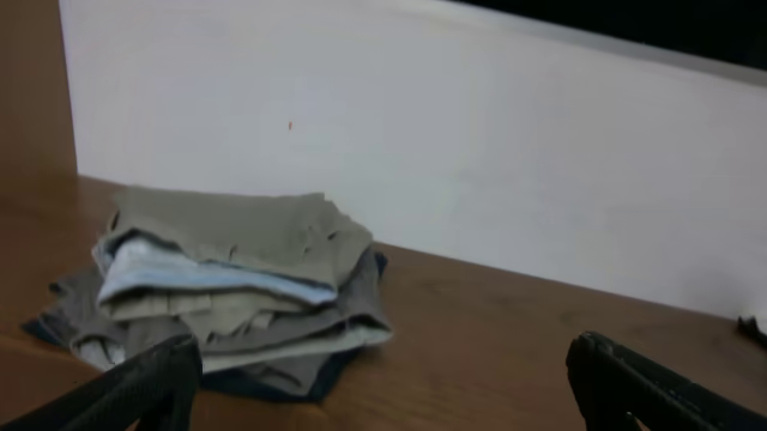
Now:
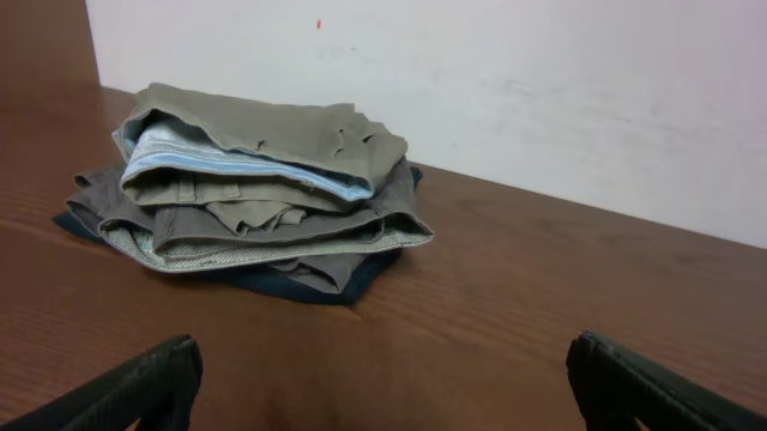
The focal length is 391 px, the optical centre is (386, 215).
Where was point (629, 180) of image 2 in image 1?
[580, 255]
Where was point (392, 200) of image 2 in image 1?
[356, 298]
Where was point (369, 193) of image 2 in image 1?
[333, 295]
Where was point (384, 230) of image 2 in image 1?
[348, 326]
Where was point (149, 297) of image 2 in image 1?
hidden
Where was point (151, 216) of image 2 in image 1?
[124, 329]
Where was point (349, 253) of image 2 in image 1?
[314, 353]
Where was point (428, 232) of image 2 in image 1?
[389, 329]
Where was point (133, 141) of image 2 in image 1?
[111, 255]
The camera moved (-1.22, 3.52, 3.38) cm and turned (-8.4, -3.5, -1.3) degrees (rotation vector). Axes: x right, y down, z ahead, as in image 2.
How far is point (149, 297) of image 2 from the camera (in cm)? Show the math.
Same point in image 1: hidden, so can't triangulate
Estimated depth ~ 29.8 cm
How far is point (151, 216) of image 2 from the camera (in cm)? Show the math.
Same point in image 1: (124, 329)
Lens distortion: small
With the camera's turn undone = (124, 329) rotated by (8.4, 3.5, 1.3) degrees = (163, 261)
Parallax in y = 261 - 216 = 45 px
Pixels from centre = 261 - 215 = 46 px
Depth = (focal length * move down - pixels from centre * move ahead) / parallax = (391 * 3.52 - 46 * 3.38) / 45 = (1376.32 - 155.48) / 45 = 1220.84 / 45 = 27.1 cm
